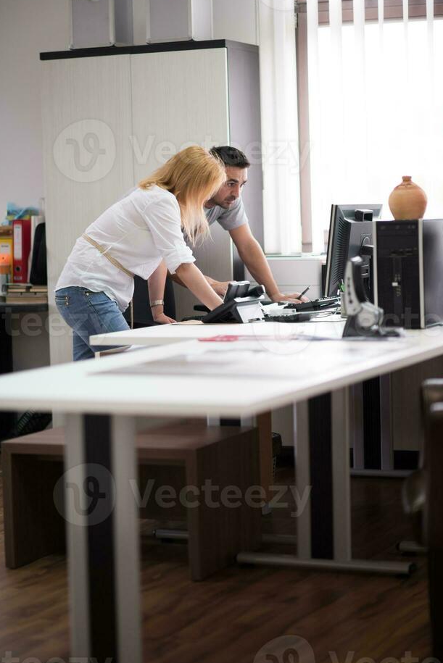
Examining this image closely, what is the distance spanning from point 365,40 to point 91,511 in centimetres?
360

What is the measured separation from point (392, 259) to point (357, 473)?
148 cm

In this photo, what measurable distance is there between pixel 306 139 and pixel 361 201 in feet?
1.51

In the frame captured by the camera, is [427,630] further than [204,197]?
No

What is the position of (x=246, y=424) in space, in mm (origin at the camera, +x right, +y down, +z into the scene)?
(90, 342, 3394)

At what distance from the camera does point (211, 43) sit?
4.71 metres

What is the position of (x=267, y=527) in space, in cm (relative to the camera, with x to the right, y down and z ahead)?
(18, 76, 357)

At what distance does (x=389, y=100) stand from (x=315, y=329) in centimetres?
208

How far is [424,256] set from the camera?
3146mm

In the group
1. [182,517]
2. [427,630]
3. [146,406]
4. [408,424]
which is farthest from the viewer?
[408,424]

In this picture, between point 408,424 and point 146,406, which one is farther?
point 408,424

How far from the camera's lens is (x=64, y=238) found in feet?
16.4

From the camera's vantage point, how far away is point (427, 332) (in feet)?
10.0

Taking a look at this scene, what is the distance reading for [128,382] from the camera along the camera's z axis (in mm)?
1966

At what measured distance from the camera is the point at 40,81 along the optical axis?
17.5 ft

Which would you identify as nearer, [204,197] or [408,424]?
[204,197]

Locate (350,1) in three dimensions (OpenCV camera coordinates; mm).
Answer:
(681, -1745, 4899)

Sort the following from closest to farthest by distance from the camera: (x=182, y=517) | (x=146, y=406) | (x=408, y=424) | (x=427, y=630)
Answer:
(x=146, y=406), (x=427, y=630), (x=182, y=517), (x=408, y=424)

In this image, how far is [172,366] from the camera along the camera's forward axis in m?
2.19

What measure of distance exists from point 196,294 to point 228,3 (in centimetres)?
234

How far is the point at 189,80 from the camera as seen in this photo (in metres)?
4.75

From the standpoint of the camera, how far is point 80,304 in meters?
3.63

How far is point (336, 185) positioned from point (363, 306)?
2272 millimetres
